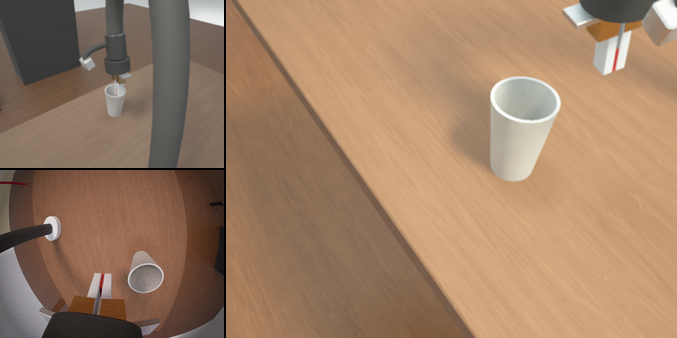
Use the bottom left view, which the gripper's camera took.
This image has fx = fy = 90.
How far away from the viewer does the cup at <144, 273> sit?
about 20.8 cm

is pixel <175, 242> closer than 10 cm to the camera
no

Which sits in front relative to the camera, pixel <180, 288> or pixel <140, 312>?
pixel <140, 312>

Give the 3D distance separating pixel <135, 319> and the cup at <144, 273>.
about 32.9 cm

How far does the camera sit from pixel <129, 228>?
about 21.8 cm

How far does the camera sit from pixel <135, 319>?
about 35.2 cm

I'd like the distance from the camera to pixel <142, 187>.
about 17.1 cm

